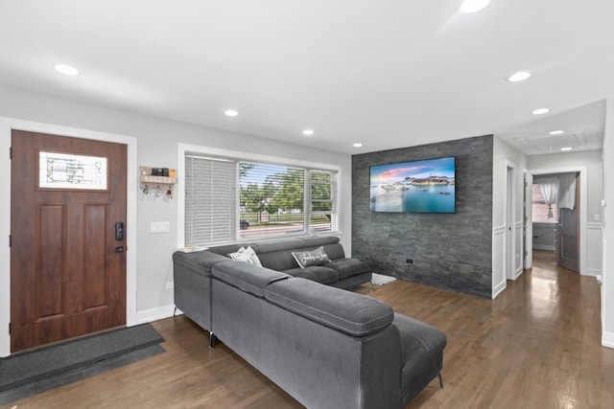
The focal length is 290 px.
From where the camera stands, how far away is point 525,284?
203 inches

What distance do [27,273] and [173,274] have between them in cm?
135

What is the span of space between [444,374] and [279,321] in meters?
1.56

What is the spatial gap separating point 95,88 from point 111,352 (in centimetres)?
249

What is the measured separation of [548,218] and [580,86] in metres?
8.06

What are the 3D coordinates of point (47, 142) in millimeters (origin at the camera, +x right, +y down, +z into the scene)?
(-2592, -623, 2895)

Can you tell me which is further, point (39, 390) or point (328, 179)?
point (328, 179)

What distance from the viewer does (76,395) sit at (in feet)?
7.18

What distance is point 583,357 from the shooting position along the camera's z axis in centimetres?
271

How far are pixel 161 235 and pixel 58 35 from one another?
7.51 ft

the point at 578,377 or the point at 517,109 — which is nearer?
the point at 578,377

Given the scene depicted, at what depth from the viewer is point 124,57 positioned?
7.05 feet

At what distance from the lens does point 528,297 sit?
14.6 feet

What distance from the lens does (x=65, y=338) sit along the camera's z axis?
118 inches

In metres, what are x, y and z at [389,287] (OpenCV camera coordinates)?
(1.41, 1.43, 4.97)

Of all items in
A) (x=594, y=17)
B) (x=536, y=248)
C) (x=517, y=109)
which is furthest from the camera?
(x=536, y=248)

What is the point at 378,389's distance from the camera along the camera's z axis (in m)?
1.59

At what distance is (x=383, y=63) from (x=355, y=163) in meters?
4.15

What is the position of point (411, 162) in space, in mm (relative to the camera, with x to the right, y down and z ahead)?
(1883, -763, 5242)

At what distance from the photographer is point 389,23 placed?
1722mm

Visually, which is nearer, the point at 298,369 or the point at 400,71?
the point at 298,369

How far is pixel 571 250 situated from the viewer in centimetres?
620

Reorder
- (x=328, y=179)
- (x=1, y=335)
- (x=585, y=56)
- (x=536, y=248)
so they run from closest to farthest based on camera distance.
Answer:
1. (x=585, y=56)
2. (x=1, y=335)
3. (x=328, y=179)
4. (x=536, y=248)
